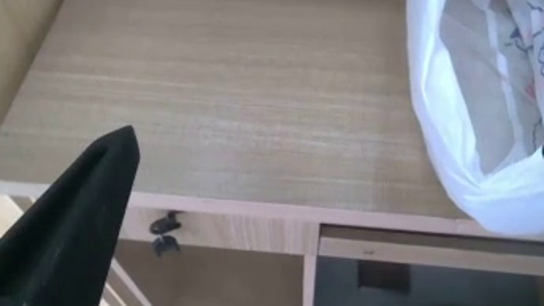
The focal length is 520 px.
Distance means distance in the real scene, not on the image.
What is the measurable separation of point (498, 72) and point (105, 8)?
421 millimetres

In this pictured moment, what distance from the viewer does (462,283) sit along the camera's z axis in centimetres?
109.2

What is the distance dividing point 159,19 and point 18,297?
1.729 ft

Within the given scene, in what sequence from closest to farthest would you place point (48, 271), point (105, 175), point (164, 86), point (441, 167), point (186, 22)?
point (48, 271)
point (105, 175)
point (441, 167)
point (164, 86)
point (186, 22)

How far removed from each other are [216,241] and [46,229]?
47.6 cm

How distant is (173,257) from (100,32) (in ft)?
1.676

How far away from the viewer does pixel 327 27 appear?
566 mm

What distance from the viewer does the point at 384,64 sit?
536 mm

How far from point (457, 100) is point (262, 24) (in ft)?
0.866

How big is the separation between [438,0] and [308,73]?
0.509ft

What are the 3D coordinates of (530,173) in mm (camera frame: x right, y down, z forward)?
(179, 15, 361)

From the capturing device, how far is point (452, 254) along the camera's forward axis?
0.527 m

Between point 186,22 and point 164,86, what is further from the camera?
point 186,22

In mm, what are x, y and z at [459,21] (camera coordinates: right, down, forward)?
(199, -139, 559)

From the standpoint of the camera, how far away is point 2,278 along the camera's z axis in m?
0.087

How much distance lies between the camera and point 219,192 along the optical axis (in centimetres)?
45.2

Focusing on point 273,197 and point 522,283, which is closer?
point 273,197

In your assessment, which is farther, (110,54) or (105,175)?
(110,54)

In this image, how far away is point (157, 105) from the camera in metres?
0.508

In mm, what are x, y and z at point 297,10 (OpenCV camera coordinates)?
(27, -155, 581)

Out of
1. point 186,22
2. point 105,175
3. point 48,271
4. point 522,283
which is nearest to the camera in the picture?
point 48,271

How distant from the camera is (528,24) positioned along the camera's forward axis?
1.744ft

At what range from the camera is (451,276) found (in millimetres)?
1096
